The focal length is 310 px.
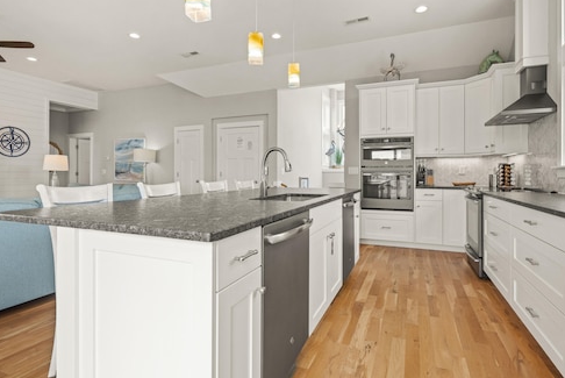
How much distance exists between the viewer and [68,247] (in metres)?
1.19

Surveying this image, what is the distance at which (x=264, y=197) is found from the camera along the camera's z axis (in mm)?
2159

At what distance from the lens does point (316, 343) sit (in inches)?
75.9

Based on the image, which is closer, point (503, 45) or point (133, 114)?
point (503, 45)

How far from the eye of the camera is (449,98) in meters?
4.18

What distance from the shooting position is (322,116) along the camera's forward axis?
6485mm

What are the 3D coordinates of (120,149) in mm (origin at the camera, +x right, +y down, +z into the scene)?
(-3753, -927, 7360)

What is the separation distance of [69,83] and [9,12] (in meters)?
3.34

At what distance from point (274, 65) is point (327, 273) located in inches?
160

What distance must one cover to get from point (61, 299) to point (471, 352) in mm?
2070

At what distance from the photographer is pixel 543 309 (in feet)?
5.42

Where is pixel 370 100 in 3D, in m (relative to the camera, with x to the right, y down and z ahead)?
(1.30, -1.31, 4.53)

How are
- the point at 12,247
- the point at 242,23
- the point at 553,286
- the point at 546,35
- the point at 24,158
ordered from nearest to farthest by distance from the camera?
the point at 553,286 → the point at 12,247 → the point at 546,35 → the point at 242,23 → the point at 24,158

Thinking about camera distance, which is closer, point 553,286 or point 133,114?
point 553,286

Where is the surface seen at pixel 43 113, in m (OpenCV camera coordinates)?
(-4.85, -1.55, 6.48)

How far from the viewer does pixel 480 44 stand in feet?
13.2

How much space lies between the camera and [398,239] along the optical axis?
4.38 meters

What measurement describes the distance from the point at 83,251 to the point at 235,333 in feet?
2.06

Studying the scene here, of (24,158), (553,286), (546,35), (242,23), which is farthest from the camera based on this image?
(24,158)

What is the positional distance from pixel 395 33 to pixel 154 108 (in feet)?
17.5

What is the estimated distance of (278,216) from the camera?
1.31m

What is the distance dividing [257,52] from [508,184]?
9.97 ft
